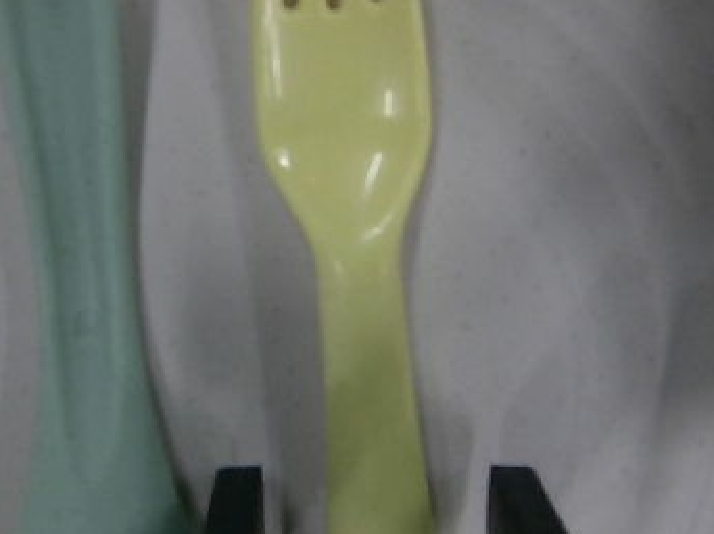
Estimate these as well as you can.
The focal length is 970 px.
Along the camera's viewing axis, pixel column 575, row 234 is 153mm out.
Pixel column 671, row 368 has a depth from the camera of 160mm.
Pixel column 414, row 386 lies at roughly 156mm from the camera.
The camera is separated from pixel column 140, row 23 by 137mm.
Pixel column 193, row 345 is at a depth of 154mm.
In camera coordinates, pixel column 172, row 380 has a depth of 155mm.
